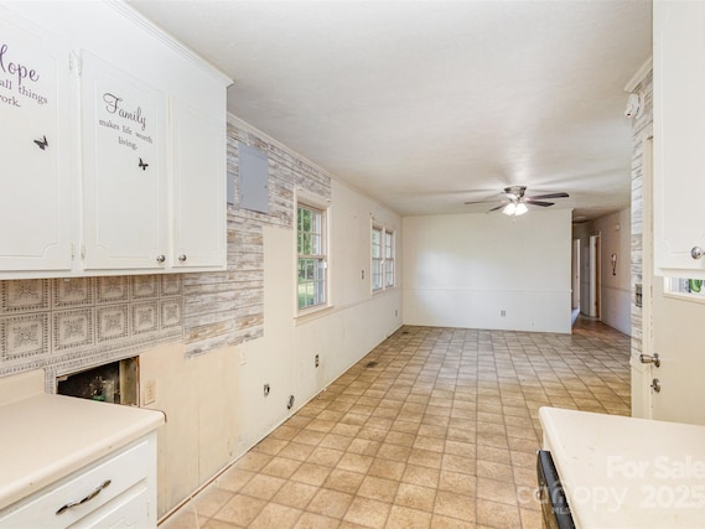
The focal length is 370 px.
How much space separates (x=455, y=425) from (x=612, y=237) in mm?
6836

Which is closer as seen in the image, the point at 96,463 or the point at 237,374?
the point at 96,463

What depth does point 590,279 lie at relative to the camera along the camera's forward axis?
9.58m

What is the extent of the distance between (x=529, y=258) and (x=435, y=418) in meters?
5.29

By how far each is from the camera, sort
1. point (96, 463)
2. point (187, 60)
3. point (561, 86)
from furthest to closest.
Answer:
point (561, 86) → point (187, 60) → point (96, 463)

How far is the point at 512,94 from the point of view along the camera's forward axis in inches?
93.1

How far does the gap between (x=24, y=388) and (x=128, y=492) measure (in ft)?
2.05

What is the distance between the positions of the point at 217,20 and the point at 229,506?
2.61 metres

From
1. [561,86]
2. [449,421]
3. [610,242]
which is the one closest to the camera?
[561,86]

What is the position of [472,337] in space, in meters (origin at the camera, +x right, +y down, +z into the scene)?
(2.30, 1.41, 7.20)

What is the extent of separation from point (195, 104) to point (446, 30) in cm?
125

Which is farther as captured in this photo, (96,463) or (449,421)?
(449,421)

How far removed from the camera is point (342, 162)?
13.0 ft

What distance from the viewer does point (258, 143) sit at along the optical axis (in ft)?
9.77

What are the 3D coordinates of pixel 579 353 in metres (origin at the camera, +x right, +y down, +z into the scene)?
(3.53, 1.39, 5.92)

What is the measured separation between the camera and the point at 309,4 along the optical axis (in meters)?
1.49

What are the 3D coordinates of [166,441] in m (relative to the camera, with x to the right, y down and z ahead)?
(-1.07, 1.02, 2.08)

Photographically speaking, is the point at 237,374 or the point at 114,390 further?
the point at 237,374

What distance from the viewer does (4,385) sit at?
1324 mm

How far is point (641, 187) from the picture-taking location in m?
2.11

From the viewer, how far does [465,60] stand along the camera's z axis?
6.37ft

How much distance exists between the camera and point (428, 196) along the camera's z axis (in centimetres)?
598

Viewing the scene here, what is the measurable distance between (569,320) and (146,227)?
7.95 metres
